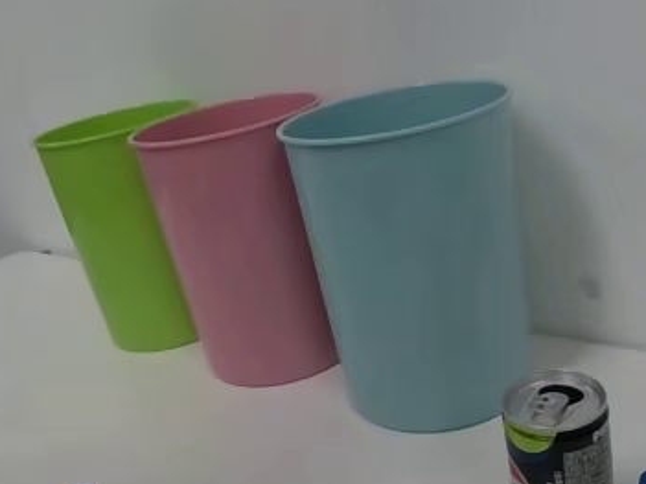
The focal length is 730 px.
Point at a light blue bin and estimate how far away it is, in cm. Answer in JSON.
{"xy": [413, 227], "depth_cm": 45.3}
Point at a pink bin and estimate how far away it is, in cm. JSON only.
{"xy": [225, 199], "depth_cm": 54.9}
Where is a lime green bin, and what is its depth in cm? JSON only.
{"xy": [100, 190], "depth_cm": 65.7}
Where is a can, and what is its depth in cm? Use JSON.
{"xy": [556, 435], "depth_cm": 34.0}
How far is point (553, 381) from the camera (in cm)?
37.6
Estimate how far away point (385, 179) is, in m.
0.44
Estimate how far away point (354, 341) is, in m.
0.52
